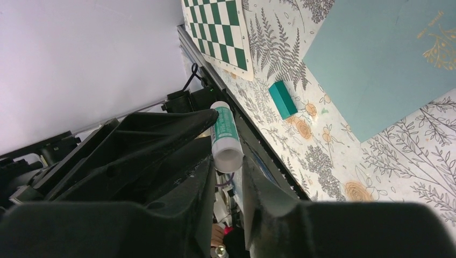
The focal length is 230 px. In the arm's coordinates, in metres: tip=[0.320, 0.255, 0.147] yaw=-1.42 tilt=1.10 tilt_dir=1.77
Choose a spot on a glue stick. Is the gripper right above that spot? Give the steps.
Glue stick: pixel (227, 150)
Where the gripper would land: (384, 90)
Gap right in the picture ≈ 0.000 m
Gap up in the picture ≈ 0.011 m (measured in the arm's xy plane; from this camera angle, the point appears below the landing spot)
Picture right, in the arm's axes = (cos(yaw), sin(yaw)) = (cos(-1.42), sin(-1.42)) = (0.150, -0.989)
Picture up, in the arm's axes = (-sin(yaw), cos(yaw)) = (0.989, 0.150)
Move = gap right × picture right + gap up × picture up = 0.000 × (0.150, -0.989) + 0.011 × (0.989, 0.150) = (0.011, 0.002) m
Target = tip + move = (0.320, 0.255) + (0.011, 0.002) = (0.331, 0.257) m
Length of the move = √(0.011² + 0.002²) = 0.011 m
Lined up (within 0.02 m)? 0.011 < 0.02, so yes
